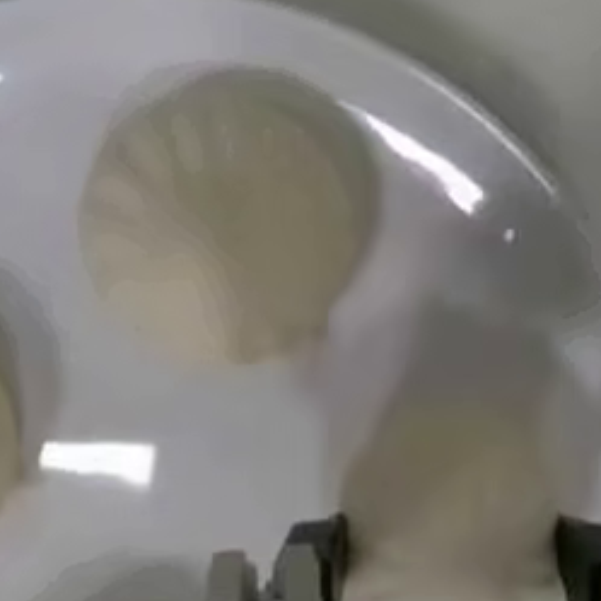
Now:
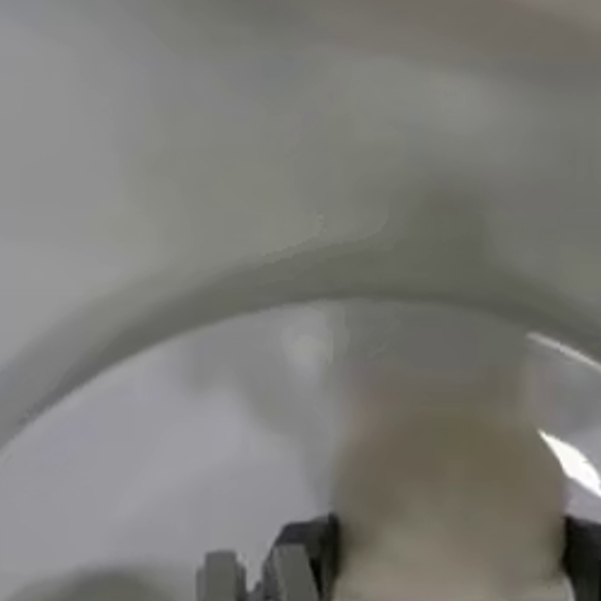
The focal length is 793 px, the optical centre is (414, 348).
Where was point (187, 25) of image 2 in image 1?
out of view
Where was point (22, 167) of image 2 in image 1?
out of view
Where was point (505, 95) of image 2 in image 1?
out of view
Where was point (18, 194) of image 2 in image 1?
out of view
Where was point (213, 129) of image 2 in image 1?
out of view
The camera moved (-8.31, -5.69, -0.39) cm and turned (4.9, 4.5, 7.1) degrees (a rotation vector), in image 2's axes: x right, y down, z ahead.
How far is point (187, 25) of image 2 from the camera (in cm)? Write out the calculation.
Match in image 1: out of view, so can't triangulate
Depth ≈ 26.2 cm
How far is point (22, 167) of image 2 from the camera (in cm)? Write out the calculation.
Match in image 1: out of view, so can't triangulate
Depth ≈ 25.0 cm
